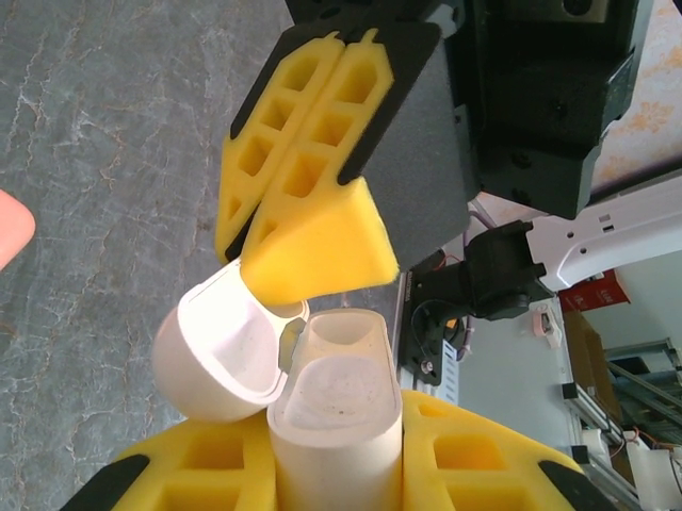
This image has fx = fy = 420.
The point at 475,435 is 22.1 cm above the table.
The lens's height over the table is 25.5 cm.
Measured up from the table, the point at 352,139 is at 21.1 cm.
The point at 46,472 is 0.0 cm above the table.
